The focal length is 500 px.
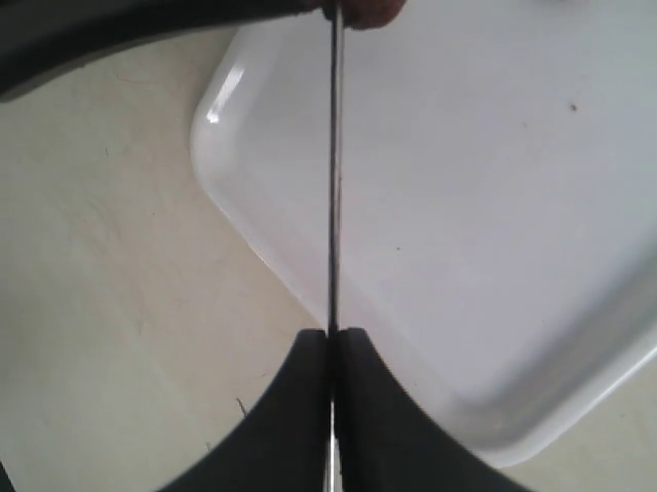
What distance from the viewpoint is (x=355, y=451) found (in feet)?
0.24

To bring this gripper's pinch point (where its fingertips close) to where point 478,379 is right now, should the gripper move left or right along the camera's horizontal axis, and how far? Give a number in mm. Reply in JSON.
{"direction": "right", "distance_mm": 53}

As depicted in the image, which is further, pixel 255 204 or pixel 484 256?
pixel 255 204

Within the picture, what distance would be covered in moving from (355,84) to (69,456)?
11.75 inches

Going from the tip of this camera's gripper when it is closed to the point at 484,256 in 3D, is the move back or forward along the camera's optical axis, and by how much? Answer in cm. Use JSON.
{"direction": "forward", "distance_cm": 6.0}

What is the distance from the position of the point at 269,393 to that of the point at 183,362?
0.644 feet

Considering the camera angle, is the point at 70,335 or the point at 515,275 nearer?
the point at 515,275

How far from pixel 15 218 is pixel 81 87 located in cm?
11.4

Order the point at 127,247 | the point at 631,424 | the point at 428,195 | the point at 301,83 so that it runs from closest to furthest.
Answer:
1. the point at 631,424
2. the point at 428,195
3. the point at 301,83
4. the point at 127,247

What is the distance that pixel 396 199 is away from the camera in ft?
0.65

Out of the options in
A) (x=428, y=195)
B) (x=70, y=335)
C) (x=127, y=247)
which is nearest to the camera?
(x=428, y=195)

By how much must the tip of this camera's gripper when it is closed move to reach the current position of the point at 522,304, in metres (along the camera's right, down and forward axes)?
(0.065, -0.007, 0.054)

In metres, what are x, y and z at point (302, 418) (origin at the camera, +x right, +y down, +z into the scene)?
(-0.004, 0.030, 0.079)

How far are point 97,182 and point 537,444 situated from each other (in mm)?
266

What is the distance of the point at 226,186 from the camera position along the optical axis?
246 mm

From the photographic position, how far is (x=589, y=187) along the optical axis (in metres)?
0.16

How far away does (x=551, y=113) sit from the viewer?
0.17m

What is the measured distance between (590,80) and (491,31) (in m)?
0.04

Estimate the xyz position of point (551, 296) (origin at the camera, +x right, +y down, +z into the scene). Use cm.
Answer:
(7.4, 2.3, 16.9)

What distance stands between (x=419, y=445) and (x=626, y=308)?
0.375ft

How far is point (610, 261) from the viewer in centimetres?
15.9

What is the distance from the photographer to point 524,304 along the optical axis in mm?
173

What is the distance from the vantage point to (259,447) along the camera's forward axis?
7.1cm

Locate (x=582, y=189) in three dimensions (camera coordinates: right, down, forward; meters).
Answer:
(0.082, -0.012, 0.163)

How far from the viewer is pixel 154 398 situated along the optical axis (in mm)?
281

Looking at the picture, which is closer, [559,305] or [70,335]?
[559,305]

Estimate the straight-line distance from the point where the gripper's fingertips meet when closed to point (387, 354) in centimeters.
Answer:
8.6
